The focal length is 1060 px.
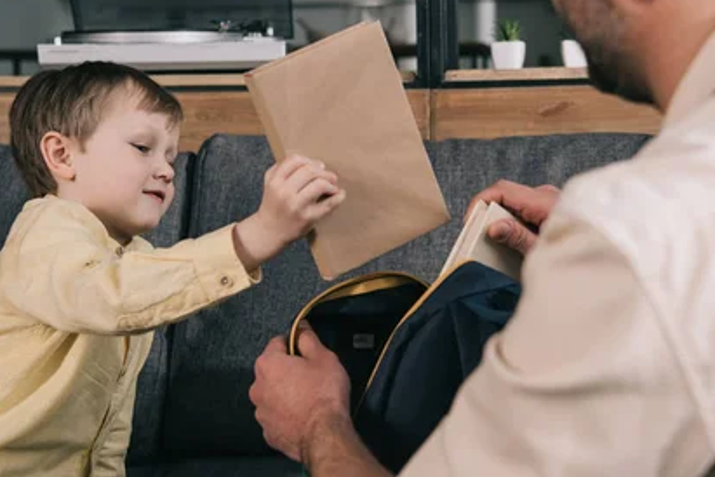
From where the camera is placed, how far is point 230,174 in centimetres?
196

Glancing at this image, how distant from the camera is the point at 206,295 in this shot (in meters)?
1.29

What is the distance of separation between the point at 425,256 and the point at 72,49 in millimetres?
1381

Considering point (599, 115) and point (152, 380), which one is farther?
point (599, 115)

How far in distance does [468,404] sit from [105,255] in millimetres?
789

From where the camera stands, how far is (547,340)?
610 millimetres

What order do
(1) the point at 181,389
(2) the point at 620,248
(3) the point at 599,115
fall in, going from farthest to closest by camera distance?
(3) the point at 599,115 > (1) the point at 181,389 > (2) the point at 620,248

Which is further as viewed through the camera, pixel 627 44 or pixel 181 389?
pixel 181 389

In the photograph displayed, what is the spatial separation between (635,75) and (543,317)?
27 cm

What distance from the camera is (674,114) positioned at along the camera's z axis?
2.41 feet

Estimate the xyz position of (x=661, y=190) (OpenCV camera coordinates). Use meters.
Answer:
(0.17, -0.03, 0.58)

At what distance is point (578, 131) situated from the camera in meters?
2.20

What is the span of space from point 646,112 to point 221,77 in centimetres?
91

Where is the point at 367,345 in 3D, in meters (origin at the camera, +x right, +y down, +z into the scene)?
(0.01, 0.13, 1.27)

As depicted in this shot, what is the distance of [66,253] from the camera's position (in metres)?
1.34

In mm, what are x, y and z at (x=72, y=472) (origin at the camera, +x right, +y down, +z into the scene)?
(-390, 320, 1481)

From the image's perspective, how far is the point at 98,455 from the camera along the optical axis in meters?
1.58

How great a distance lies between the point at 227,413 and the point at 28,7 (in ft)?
21.4

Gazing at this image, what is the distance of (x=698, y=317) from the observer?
0.56m

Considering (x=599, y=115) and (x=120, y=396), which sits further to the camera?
(x=599, y=115)

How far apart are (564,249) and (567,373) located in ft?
0.23

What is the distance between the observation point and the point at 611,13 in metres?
0.78

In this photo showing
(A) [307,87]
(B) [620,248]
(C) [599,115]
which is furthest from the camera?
(C) [599,115]
